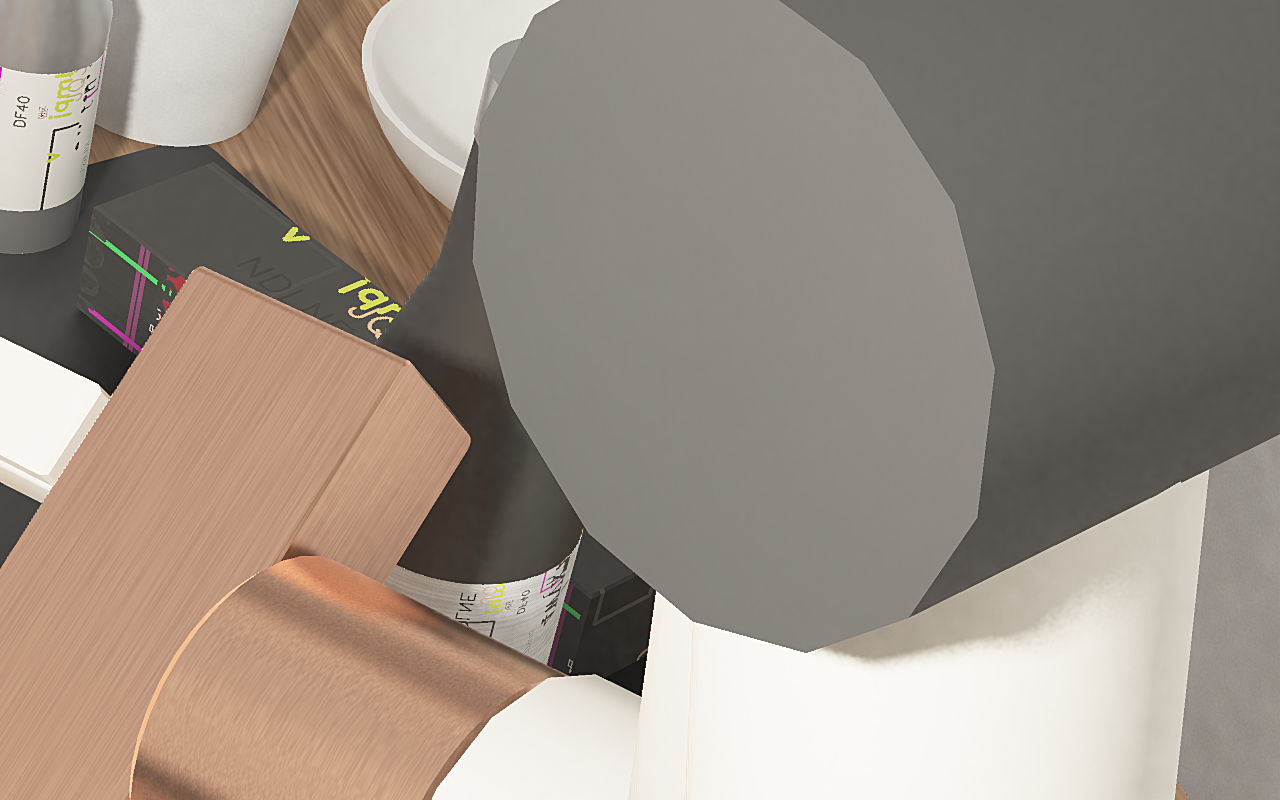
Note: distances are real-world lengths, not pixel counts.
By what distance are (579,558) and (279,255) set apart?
0.14 m

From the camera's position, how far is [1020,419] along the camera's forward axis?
559mm

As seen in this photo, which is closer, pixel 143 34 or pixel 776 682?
pixel 776 682

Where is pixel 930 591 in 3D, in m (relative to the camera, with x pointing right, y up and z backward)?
(0.040, -0.026, -0.573)

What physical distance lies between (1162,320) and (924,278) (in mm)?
41

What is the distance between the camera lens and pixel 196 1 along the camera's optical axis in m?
1.21

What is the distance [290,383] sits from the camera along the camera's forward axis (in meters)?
0.84

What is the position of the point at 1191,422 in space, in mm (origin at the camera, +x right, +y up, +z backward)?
(78, -3, -594)

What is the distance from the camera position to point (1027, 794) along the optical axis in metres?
0.62

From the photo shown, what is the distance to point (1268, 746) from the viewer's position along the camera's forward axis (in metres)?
1.33

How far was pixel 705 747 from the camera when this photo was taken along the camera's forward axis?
645 millimetres

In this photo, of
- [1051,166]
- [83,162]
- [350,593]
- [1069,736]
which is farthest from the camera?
[83,162]

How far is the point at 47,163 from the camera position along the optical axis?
46.16 inches

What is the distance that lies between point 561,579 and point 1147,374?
385 mm

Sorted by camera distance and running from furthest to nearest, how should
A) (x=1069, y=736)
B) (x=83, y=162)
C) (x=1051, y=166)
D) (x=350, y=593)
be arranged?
(x=83, y=162) > (x=350, y=593) > (x=1069, y=736) > (x=1051, y=166)

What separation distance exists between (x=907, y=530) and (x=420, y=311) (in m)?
0.36

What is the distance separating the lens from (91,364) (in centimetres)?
115.5

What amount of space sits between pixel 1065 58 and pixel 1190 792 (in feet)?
2.74

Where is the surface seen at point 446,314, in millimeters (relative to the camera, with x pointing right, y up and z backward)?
(-42, 19, -910)

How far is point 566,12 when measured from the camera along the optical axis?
0.59 metres

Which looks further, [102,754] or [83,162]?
[83,162]

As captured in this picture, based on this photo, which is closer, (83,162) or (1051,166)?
(1051,166)
